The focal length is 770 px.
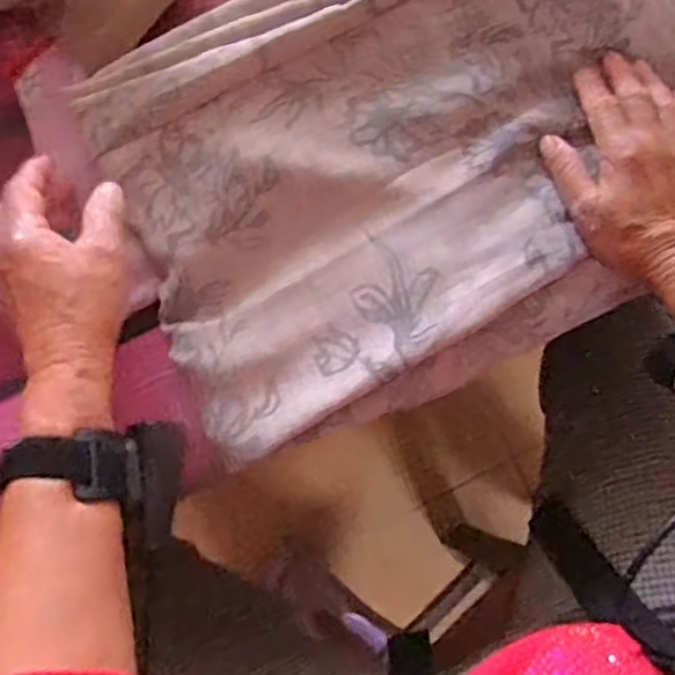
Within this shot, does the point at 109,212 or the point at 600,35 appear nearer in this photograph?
the point at 109,212

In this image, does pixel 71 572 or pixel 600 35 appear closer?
pixel 71 572

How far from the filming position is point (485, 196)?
51.1 centimetres

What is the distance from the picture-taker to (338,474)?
1078mm

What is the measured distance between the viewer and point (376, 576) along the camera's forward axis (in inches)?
41.48

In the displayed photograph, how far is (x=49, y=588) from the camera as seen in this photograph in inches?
14.66

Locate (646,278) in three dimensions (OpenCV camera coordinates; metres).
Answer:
(0.197, -0.040, 0.480)

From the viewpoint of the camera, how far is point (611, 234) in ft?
1.605

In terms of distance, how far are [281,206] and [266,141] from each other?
0.044m

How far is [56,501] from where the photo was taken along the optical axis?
38.8cm

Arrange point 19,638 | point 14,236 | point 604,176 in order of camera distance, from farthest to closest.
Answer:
point 604,176 > point 14,236 > point 19,638

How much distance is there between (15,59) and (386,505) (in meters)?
0.734

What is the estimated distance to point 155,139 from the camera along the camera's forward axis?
19.09 inches

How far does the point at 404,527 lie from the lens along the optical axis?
1.062 m

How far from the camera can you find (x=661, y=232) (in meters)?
0.474

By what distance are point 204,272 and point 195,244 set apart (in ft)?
0.062

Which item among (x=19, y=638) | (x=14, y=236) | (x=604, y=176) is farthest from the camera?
(x=604, y=176)

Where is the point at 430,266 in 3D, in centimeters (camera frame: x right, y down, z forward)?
(6.2, -5.0, 50.6)

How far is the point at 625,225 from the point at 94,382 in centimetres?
33.5

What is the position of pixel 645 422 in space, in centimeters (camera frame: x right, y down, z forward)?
(26.2, 6.7, 65.6)

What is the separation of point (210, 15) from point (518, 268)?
265 mm

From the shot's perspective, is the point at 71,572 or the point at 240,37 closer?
the point at 71,572

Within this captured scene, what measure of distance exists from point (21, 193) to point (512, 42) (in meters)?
0.338
